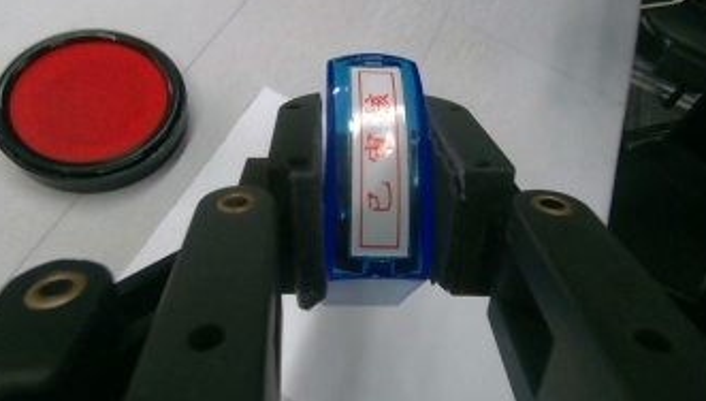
lens-to-pixel (495, 308) distance: 87mm.
depth to pixel (402, 37): 235mm.
pixel (82, 120) range from camera: 167mm.
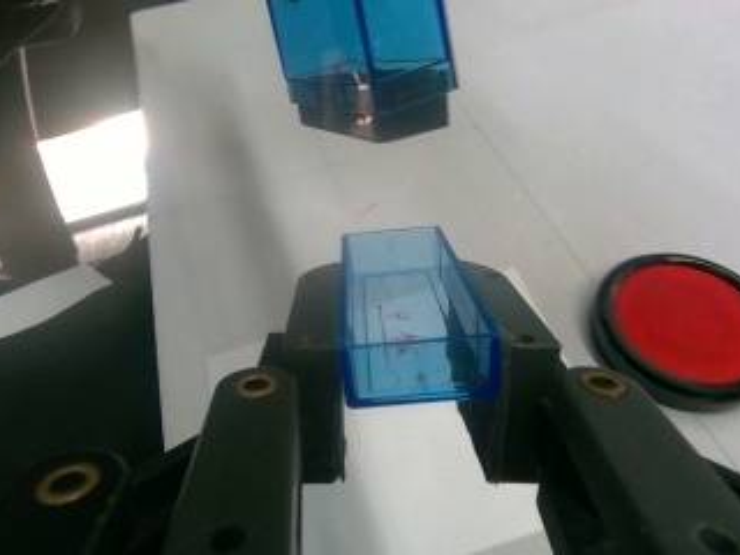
lens-to-pixel (183, 160) distance: 301mm.
depth to pixel (197, 313): 236mm.
pixel (324, 70) range from camera: 121mm.
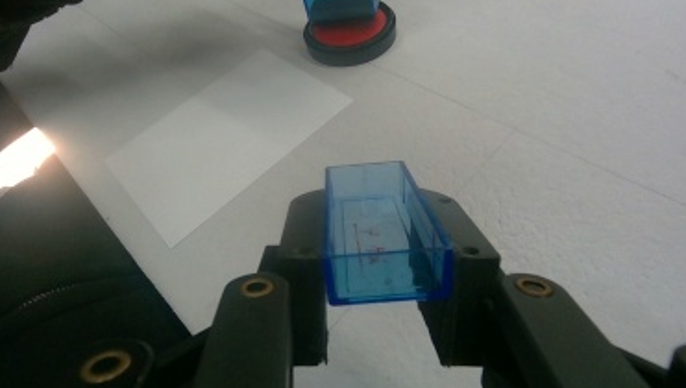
lens-to-pixel (357, 6) distance: 278mm.
depth to pixel (633, 316): 166mm.
pixel (662, 272) range from camera: 174mm.
